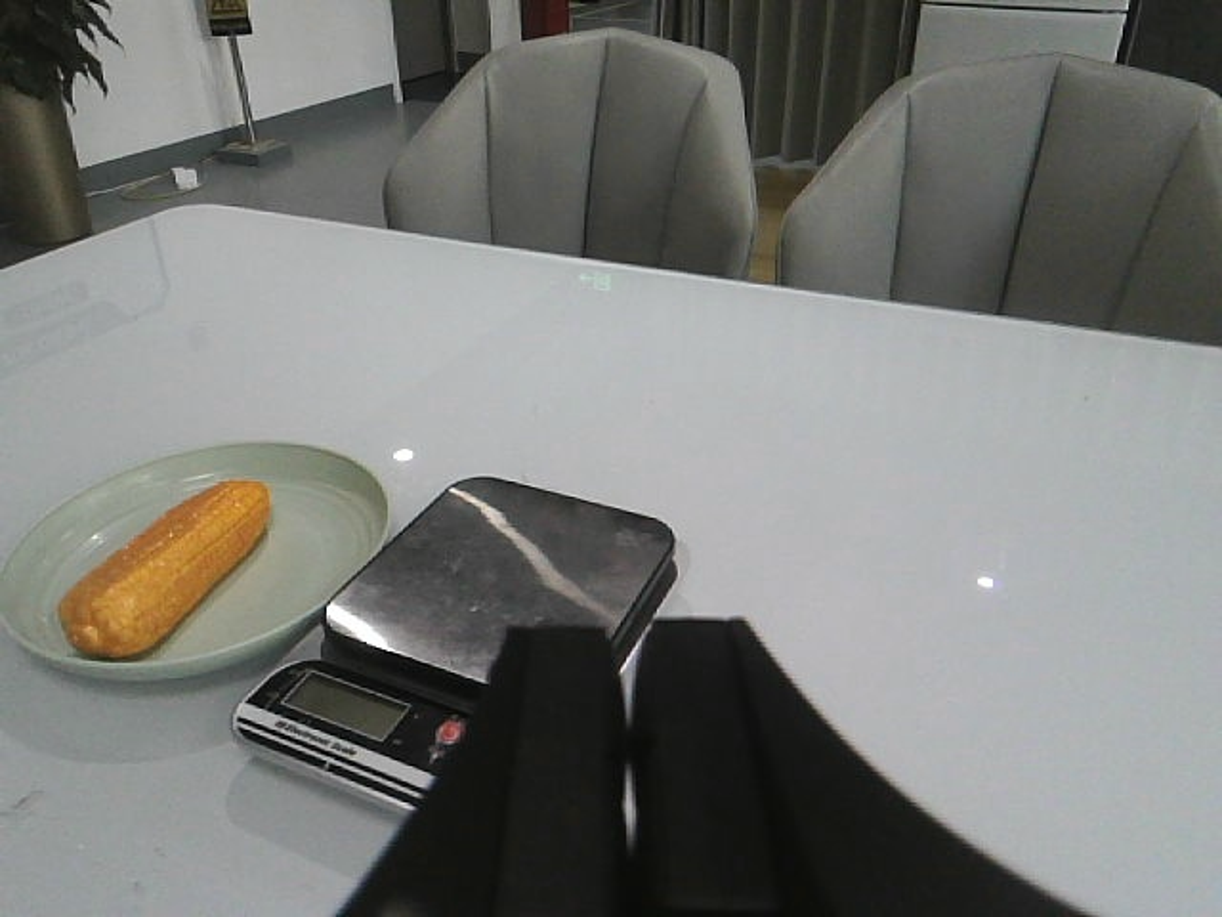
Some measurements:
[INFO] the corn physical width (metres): 0.046
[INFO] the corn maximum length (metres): 0.125
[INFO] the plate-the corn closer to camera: corn
